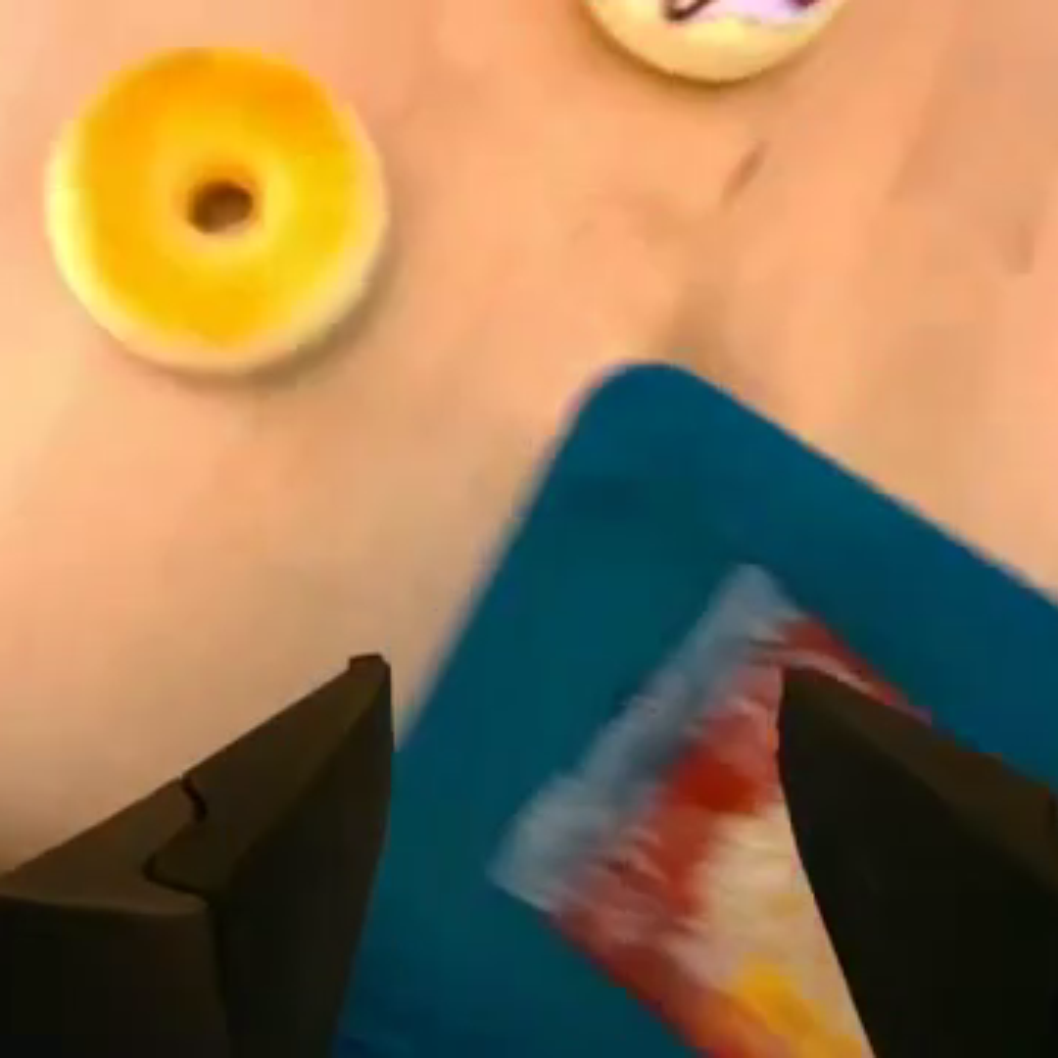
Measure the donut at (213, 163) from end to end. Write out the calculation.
Real size ≈ 8.0 cm
Opposite edges: (100, 93), (333, 326)
Apparent size = √((333 − 100)² + (326 − 93)²) = 330 px
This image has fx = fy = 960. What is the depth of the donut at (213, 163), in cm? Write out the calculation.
Distance = focal length × real size / apparent size = 960 × 8.0 / 330 = 23.3 cm
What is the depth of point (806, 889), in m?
0.261
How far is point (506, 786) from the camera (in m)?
0.259
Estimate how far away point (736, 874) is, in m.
0.259
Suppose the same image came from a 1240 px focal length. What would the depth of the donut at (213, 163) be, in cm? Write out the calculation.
Distance = focal length × real size / apparent size = 1240 × 8.0 / 330 = 30.1 cm
